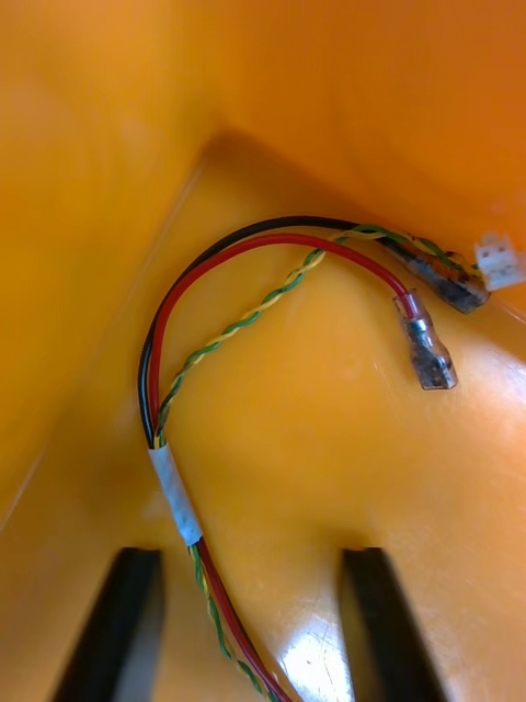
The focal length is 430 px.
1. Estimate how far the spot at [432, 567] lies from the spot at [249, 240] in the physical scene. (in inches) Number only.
3.4
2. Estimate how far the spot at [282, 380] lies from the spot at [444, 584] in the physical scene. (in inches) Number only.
2.5
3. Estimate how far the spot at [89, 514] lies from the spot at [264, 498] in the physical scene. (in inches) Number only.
1.7
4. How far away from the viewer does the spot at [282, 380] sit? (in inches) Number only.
3.7
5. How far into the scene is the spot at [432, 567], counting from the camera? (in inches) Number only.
4.0
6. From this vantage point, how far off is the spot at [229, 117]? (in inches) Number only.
3.1
